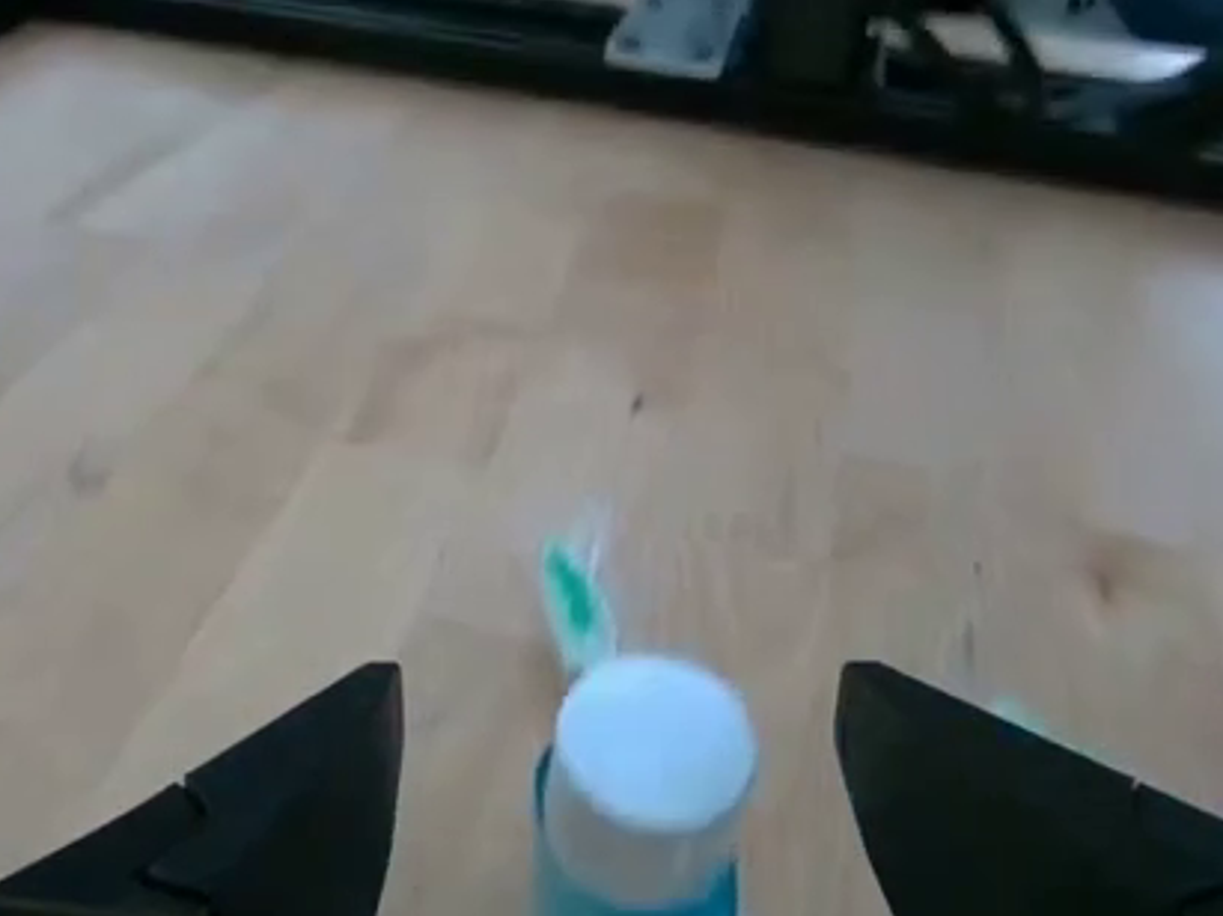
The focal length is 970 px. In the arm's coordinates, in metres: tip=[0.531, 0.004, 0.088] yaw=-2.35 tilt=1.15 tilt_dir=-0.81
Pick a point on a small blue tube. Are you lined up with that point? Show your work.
Small blue tube: at (644, 846)
Going straight down, the gripper lands at: (618, 695)
Offset right in the picture ≈ 0.003 m
Offset up in the picture ≈ -0.017 m
Picture right, in the arm's axes = (cos(yaw), sin(yaw)) = (cos(-2.35), sin(-2.35)) = (-0.703, -0.711)
Picture up, in the arm's axes = (-sin(yaw), cos(yaw)) = (0.711, -0.703)
Move = offset right × picture right + offset up × picture up = 0.003 × (-0.703, -0.711) + (-0.017) × (0.711, -0.703) = (-0.014, 0.010) m
Goal = tip + move = (0.531, 0.004) + (-0.014, 0.010) = (0.517, 0.014) m
Length of the move = √((-0.014)² + 0.010²) = 0.017 m
Lined up (within 0.02 m)? 0.017 < 0.02, so yes
